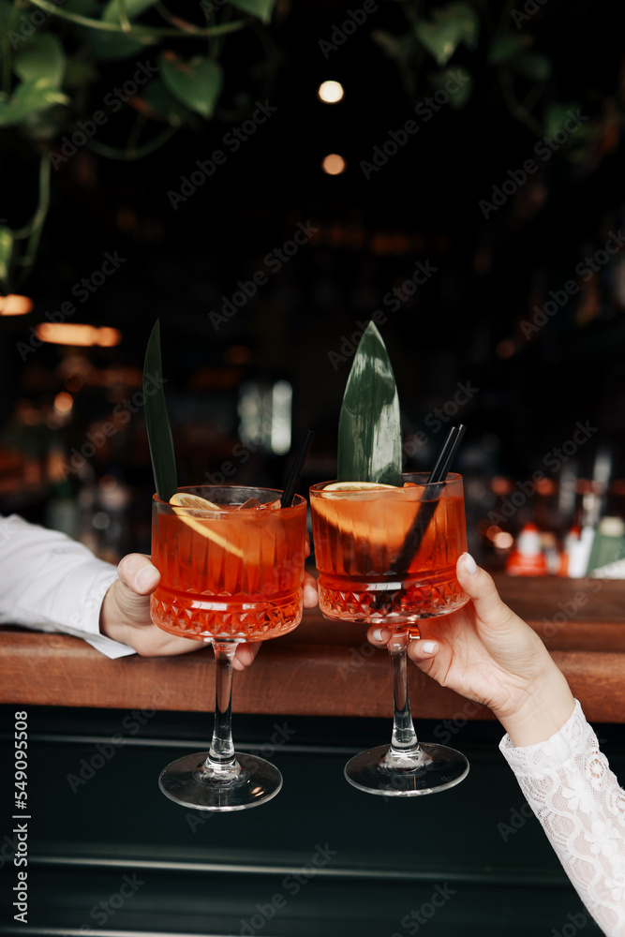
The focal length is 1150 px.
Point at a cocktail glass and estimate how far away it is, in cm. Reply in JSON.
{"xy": [226, 612], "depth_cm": 68.3}
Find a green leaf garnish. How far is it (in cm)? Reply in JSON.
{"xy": [158, 421], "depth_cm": 67.3}
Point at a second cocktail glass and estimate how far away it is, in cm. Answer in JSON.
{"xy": [392, 594], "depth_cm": 69.6}
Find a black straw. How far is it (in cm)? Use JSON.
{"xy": [430, 504], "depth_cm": 69.7}
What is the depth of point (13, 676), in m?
0.794
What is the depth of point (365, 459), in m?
0.714
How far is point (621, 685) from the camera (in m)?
0.773
